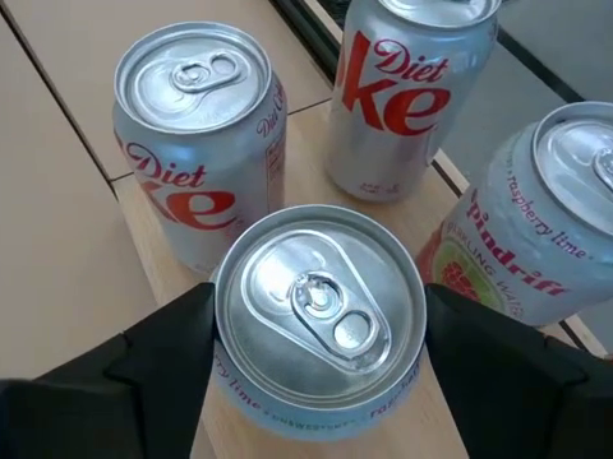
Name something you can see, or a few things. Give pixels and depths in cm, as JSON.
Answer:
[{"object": "aluminium can", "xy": [318, 320], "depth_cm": 10.5}, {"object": "raspberry lime can", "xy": [565, 211], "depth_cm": 12.9}]

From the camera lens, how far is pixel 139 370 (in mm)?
61

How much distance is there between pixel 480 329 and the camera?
0.081m

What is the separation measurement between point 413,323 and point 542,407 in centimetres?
4.3

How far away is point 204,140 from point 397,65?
0.088 metres

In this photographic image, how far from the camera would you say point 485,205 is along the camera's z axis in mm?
151

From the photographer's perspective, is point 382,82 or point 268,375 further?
point 382,82

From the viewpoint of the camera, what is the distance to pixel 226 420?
204mm

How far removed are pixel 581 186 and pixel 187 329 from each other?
0.409 ft

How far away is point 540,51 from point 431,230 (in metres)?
1.759

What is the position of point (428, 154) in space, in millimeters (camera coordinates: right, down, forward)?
(66, -41, 229)

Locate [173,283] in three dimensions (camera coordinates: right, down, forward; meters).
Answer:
(-0.078, 0.031, 0.236)

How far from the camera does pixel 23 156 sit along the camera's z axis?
29.7 cm

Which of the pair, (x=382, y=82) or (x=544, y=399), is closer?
(x=544, y=399)

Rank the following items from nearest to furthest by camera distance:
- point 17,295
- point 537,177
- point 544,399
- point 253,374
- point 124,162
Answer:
1. point 544,399
2. point 253,374
3. point 537,177
4. point 17,295
5. point 124,162

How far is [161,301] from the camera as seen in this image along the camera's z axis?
23.1 centimetres

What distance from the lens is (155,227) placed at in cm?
25.3

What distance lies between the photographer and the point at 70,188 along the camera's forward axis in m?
0.286
